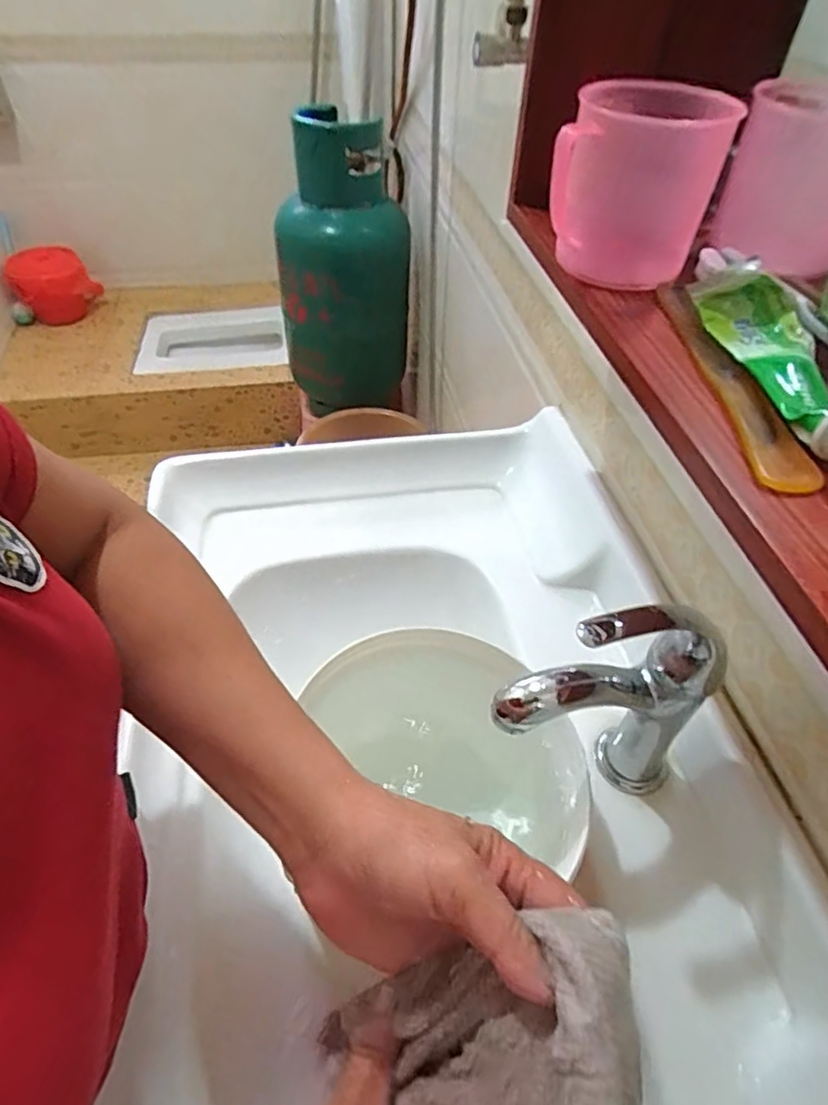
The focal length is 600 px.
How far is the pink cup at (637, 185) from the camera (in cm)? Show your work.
Edge pixels: (648, 80), (648, 291)
Real size ~ 13.2 cm
Apparent size = 291 - 80 = 211 px
Distance = focal length * real size / apparent size = 600 * 13.2 / 211 = 37.5 cm
